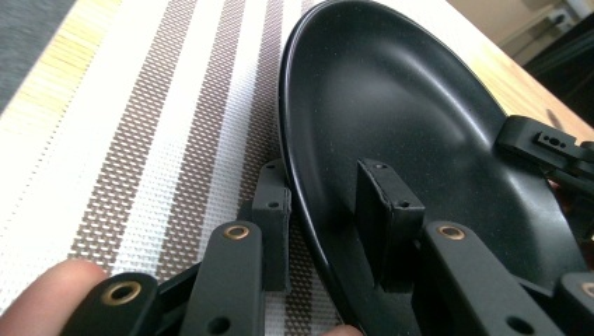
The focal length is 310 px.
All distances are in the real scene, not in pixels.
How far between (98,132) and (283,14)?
0.125 meters

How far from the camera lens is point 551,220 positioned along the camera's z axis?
201 millimetres

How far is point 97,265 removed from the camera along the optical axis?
0.268 feet

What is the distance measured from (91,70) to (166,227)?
0.060 m

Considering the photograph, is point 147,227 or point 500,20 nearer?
point 147,227

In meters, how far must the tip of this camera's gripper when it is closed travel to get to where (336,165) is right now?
0.025

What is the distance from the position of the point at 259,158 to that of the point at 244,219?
0.160ft

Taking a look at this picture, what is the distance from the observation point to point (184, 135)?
113 mm

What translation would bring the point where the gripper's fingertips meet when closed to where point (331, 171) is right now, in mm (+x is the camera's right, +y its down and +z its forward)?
(5, -6, 14)

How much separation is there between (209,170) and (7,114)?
5.9cm

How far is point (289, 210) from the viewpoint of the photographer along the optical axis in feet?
0.273

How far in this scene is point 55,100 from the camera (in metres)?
0.094

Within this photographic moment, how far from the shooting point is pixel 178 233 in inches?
3.86

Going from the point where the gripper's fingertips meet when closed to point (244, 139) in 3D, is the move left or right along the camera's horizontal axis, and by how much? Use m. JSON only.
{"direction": "left", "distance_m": 0.032}

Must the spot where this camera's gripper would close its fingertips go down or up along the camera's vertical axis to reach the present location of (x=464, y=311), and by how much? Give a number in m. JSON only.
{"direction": "down", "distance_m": 0.018}

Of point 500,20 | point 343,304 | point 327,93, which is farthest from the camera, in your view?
point 500,20

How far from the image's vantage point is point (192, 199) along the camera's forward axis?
0.105m

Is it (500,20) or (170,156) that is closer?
(170,156)

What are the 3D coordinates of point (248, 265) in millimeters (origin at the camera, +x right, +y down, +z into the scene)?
(-10, 19, 60)

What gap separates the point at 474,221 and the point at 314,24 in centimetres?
14.7

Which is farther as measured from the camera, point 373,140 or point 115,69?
point 373,140

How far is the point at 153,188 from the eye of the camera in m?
0.099

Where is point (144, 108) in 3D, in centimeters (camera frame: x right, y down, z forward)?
(-5.5, -2.1, 10.9)

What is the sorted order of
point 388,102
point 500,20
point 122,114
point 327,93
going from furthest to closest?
point 500,20, point 388,102, point 327,93, point 122,114

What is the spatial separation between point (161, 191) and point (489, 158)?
21.2 centimetres

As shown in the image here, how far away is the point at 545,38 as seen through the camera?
4.903ft

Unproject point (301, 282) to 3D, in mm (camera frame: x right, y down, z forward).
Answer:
(2, 39, 103)
